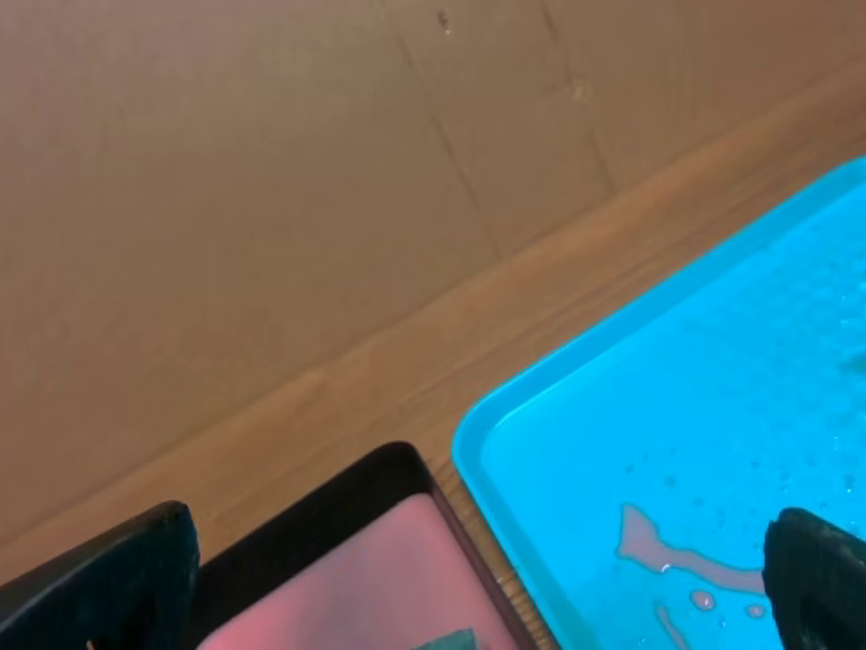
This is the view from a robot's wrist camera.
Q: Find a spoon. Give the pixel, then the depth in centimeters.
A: I can't find the spoon in this picture.
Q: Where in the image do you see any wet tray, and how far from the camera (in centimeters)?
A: <769, 325>, 36.2 centimetres
